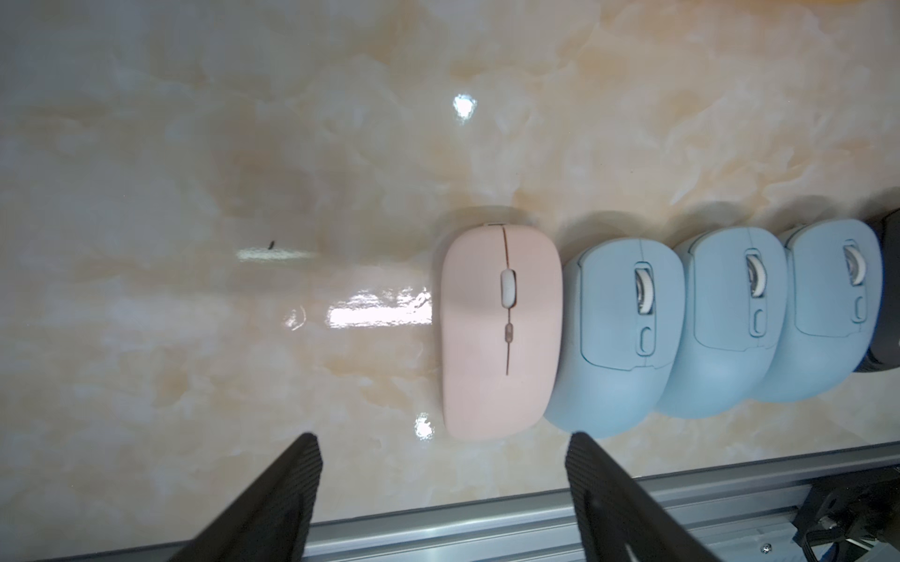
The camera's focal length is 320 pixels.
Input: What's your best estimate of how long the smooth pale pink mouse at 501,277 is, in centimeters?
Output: Best guess, 10.1 centimeters.
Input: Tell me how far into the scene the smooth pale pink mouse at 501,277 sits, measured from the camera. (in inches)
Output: It's 5.4 inches away.
